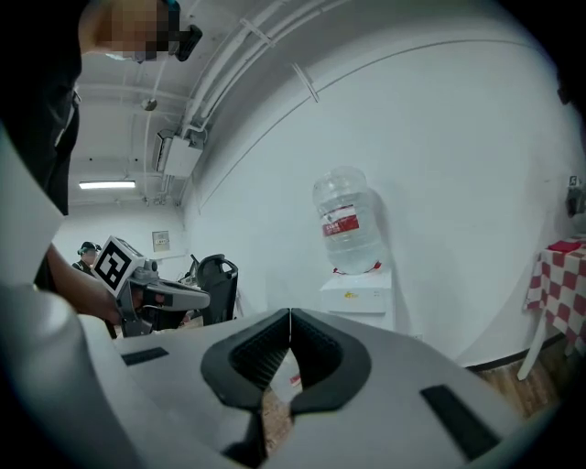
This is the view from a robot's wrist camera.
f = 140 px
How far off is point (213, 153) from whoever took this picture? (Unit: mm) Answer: 1627 millimeters
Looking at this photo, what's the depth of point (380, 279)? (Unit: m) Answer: 0.453 meters
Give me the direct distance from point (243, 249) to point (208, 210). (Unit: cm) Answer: 99.4 centimeters
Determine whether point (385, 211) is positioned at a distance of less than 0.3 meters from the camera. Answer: nope
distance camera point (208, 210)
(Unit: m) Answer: 1.785 meters
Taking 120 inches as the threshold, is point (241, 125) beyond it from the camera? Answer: nope
